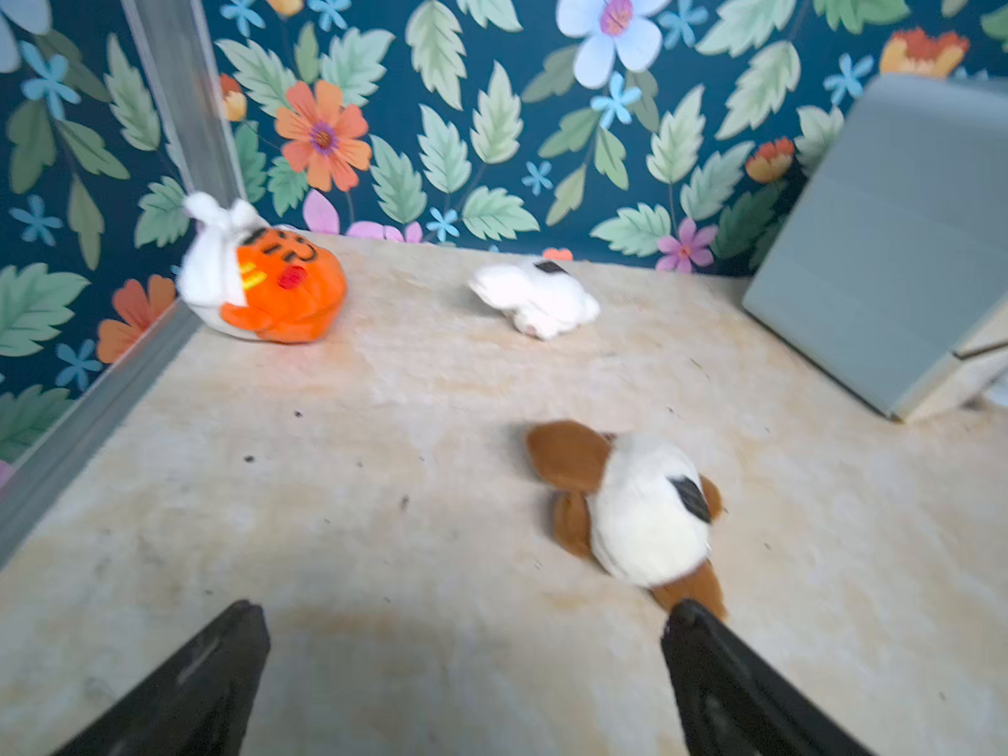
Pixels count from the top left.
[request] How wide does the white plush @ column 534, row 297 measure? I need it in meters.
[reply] 0.052 m.
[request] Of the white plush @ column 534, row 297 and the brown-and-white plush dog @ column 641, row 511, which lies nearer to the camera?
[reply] The brown-and-white plush dog.
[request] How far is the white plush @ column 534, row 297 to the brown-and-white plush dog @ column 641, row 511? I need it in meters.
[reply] 0.163 m.
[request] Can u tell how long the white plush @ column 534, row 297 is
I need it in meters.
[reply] 0.074 m.
